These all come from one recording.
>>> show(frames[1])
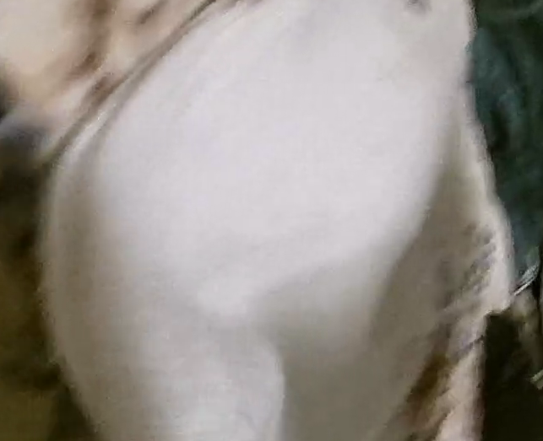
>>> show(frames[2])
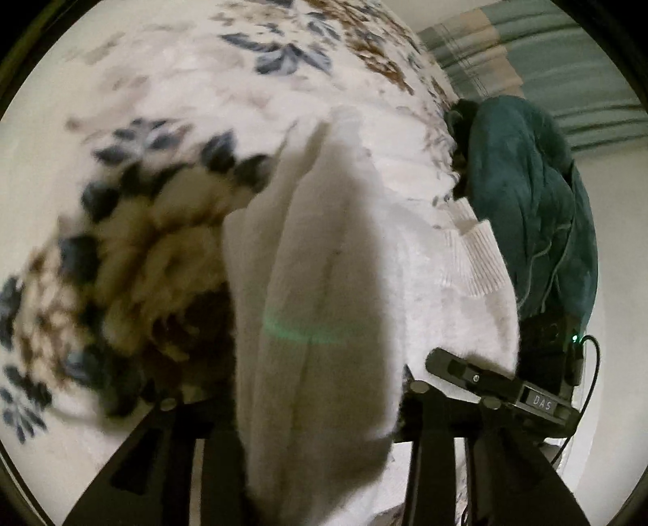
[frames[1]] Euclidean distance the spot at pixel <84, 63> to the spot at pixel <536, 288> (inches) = 30.0
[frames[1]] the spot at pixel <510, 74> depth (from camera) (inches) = 27.0
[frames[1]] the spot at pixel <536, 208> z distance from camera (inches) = 29.6
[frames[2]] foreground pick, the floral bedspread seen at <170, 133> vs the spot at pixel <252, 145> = floral bedspread seen at <170, 133>
